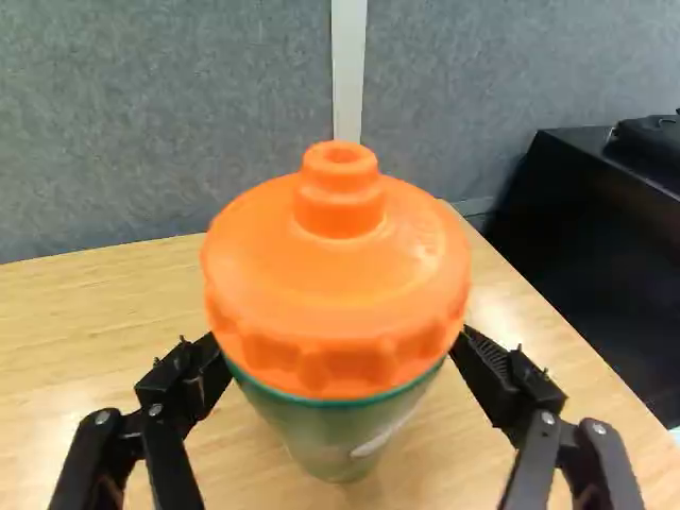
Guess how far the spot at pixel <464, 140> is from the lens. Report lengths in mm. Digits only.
426
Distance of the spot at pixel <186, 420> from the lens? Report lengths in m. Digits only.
0.112
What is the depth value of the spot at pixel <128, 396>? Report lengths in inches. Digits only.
8.7
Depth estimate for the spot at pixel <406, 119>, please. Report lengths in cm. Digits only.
37.5
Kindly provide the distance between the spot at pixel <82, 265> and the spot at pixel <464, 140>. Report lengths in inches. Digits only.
23.4
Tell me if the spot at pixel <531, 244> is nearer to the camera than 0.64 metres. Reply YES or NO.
YES
